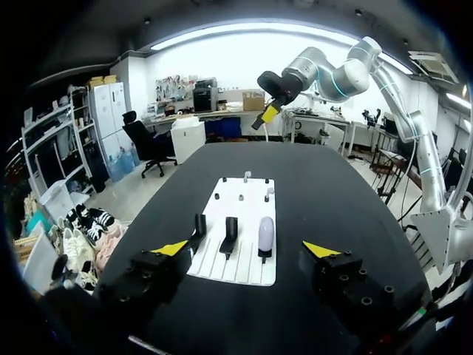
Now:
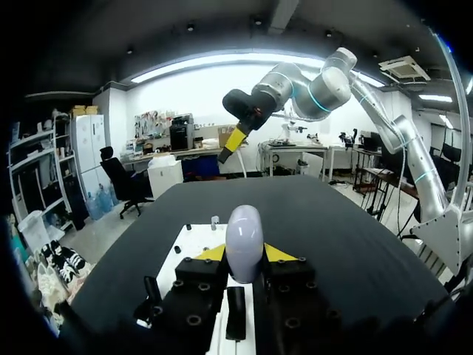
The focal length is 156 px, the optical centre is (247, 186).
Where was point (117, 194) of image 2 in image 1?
[139, 155]
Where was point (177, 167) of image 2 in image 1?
[200, 128]
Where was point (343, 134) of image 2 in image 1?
[366, 112]
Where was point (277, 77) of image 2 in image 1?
[305, 62]
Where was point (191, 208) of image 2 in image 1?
[222, 166]
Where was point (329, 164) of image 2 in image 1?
[350, 139]
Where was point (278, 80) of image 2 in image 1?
[305, 65]
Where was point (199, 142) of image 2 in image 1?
[222, 104]
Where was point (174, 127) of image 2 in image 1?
[197, 90]
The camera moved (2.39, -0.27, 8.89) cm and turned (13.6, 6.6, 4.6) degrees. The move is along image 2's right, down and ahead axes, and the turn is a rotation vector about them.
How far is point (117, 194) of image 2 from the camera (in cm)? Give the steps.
In image 1: (139, 155)
Lens distortion: too large to triangulate
Estimated depth ≈ 167.5 cm
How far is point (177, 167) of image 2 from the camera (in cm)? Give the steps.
In image 1: (200, 128)
Lens distortion: too large to triangulate
Estimated depth ≈ 211.2 cm
